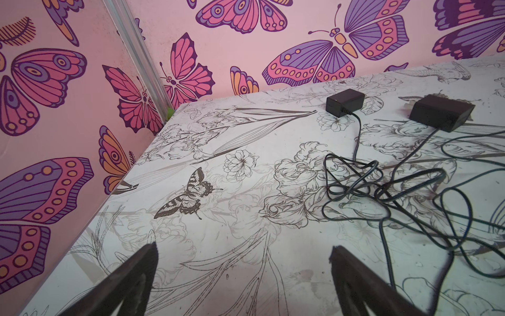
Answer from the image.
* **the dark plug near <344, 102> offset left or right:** 172 millimetres to the right.
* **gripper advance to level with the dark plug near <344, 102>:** 233 millimetres.
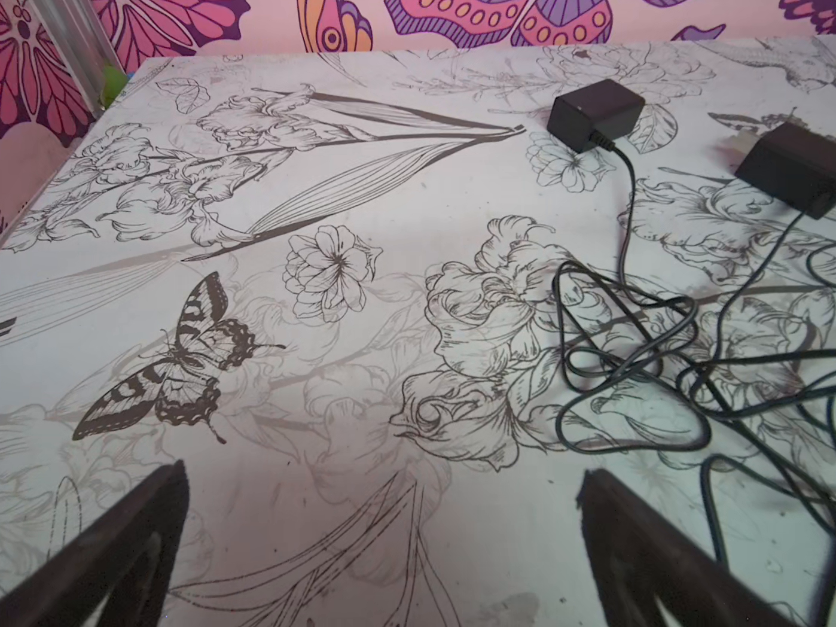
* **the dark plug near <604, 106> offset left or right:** 153 millimetres to the right.
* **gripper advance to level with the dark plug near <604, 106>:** 219 millimetres.
